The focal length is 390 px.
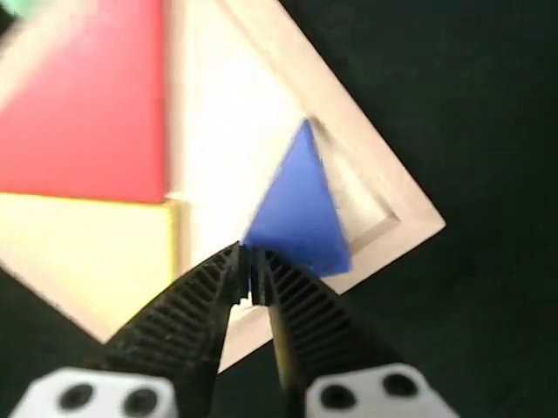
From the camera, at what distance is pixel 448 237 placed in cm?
14.1

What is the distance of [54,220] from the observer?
0.136m

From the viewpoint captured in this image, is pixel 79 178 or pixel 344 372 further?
pixel 79 178

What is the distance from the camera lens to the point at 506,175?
131mm

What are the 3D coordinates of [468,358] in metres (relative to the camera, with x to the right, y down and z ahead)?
(0.081, 0.064, 0.165)

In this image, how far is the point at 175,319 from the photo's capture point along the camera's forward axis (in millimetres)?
96

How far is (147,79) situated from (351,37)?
0.061 metres

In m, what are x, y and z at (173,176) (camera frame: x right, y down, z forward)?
(-0.034, -0.009, 0.133)

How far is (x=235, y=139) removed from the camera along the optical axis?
5.02 inches

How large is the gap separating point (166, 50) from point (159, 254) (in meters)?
0.069

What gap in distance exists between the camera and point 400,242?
136 mm

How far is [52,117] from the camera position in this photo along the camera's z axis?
0.397 feet

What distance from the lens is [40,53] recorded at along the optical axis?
0.371ft

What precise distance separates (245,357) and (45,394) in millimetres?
102

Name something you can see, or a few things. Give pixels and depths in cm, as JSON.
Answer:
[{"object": "tray", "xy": [405, 229], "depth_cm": 13.4}, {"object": "blue triangle", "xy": [301, 209], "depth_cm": 12.5}]

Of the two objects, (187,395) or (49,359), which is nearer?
(187,395)

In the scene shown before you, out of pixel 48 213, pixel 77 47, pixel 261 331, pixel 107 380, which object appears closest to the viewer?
pixel 107 380

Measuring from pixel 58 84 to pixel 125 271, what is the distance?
0.067 m
